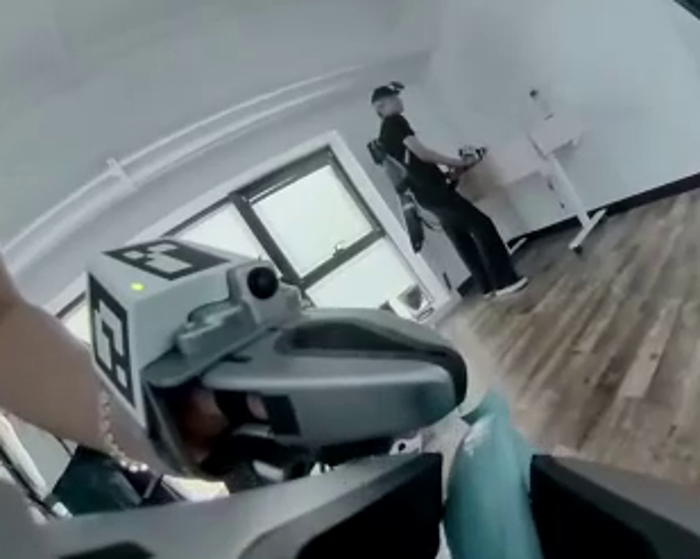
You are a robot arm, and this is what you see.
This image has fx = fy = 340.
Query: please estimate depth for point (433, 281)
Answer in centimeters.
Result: Approx. 297.5 centimeters
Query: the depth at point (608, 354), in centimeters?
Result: Approx. 98.5 centimeters
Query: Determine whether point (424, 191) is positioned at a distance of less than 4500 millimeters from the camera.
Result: Yes
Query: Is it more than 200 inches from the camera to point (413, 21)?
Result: No
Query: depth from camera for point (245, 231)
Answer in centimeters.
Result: Approx. 294.2 centimeters
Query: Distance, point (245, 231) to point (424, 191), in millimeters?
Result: Approx. 1501 millimeters
